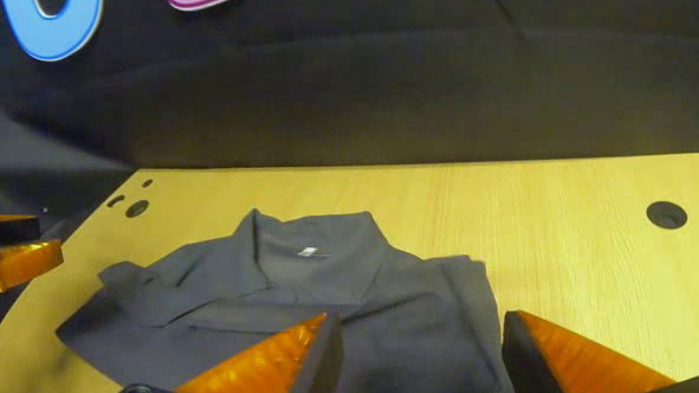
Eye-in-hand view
Are the camera and the surface at <494, 25> separated by more than 50 cm? Yes or no?
no
What's the z-distance of the pale wooden table at <596, 245> from the camera?
33.7 cm
Does the surface at <646, 279> appear deeper in the image than the black cloth wall at <477, 66>? Yes or no?
no
Find the distance between the surface at <349, 378> and the camera.
28.6 cm
